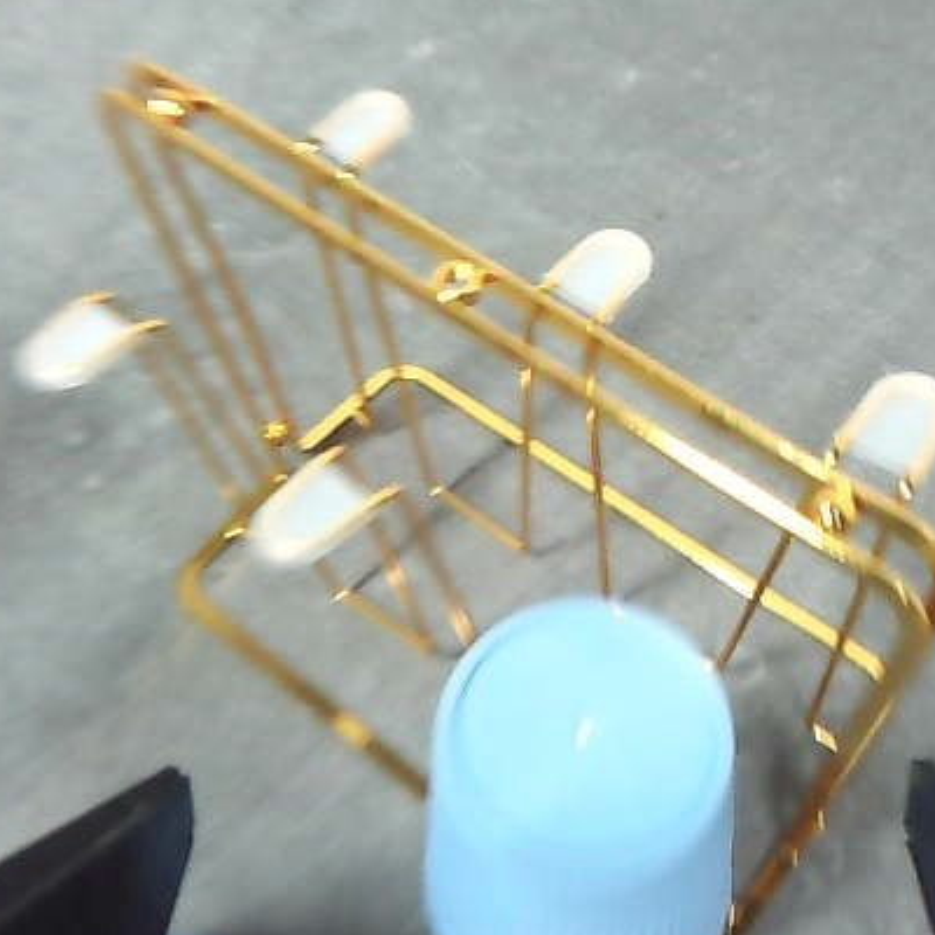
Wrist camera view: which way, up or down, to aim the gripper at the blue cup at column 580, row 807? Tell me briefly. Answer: Should be down.
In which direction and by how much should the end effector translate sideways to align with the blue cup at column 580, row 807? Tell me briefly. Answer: Close to 0.2 inches to the right.
